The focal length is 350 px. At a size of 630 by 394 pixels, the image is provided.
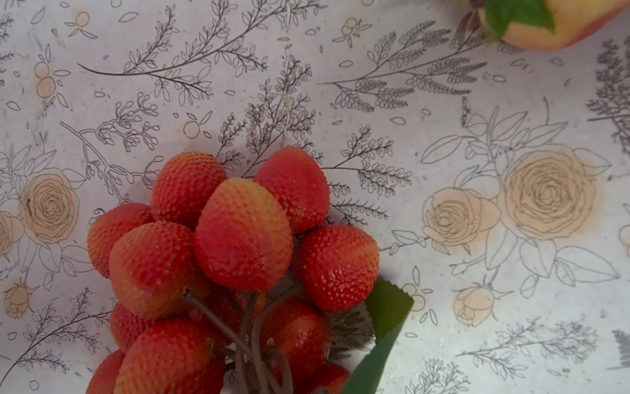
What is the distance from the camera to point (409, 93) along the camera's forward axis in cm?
17.4

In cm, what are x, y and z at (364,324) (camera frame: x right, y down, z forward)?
(2.3, 5.9, 17.4)

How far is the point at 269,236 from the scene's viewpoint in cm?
12.1

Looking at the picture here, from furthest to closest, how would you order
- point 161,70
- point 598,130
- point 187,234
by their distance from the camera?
point 161,70
point 598,130
point 187,234

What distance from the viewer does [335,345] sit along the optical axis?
0.575ft

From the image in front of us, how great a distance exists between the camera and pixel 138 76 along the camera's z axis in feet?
0.62

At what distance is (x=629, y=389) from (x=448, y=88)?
0.15 m

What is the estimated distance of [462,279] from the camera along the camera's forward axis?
0.558ft

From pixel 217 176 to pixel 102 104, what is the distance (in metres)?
0.10

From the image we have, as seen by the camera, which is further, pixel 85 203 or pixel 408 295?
pixel 85 203

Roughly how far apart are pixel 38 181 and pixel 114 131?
5.5 centimetres

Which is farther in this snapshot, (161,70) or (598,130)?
(161,70)

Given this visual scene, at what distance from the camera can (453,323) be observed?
17.0cm

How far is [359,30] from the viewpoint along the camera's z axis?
177mm

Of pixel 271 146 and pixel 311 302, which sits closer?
pixel 311 302

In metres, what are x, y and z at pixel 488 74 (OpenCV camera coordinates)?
(0.079, -0.053, 0.171)

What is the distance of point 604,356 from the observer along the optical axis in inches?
6.44

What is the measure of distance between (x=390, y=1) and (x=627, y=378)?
191 mm

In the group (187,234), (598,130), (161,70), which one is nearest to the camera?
(187,234)

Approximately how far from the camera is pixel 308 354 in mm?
142

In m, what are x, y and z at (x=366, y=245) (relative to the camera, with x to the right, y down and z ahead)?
(0.021, 0.019, 0.148)

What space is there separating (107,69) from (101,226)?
0.09 metres

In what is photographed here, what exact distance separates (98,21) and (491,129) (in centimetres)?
21.4
